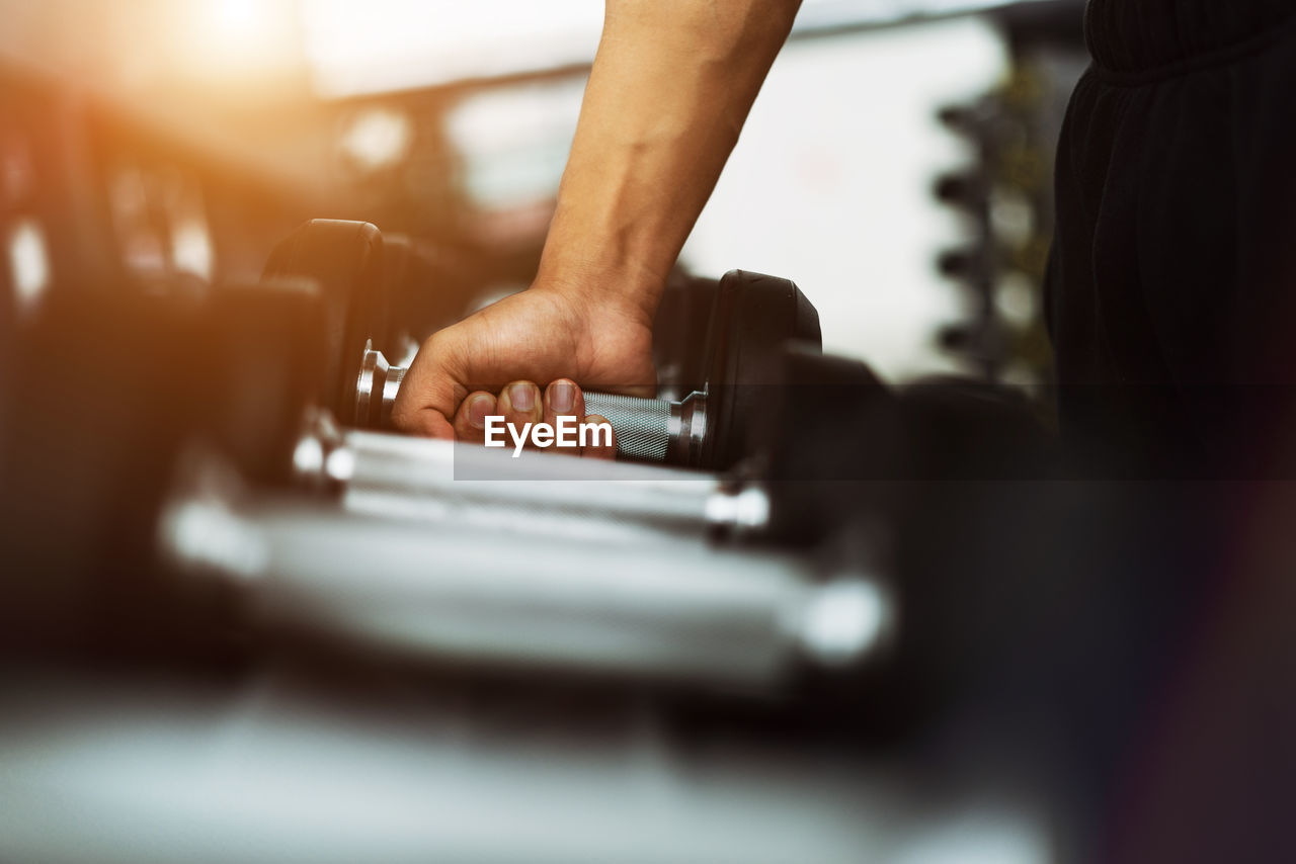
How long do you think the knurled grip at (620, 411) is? 13.0 cm
